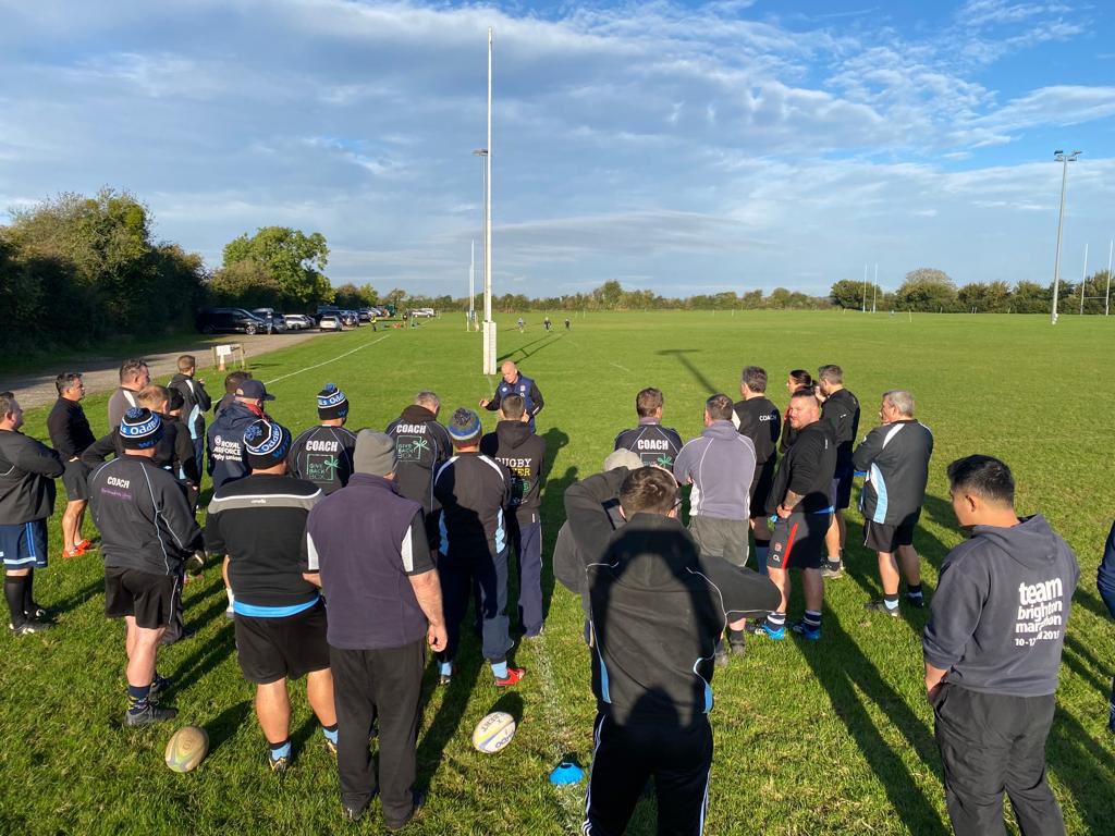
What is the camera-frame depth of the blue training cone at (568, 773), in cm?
391.0
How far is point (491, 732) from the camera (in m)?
4.20
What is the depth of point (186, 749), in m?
3.98
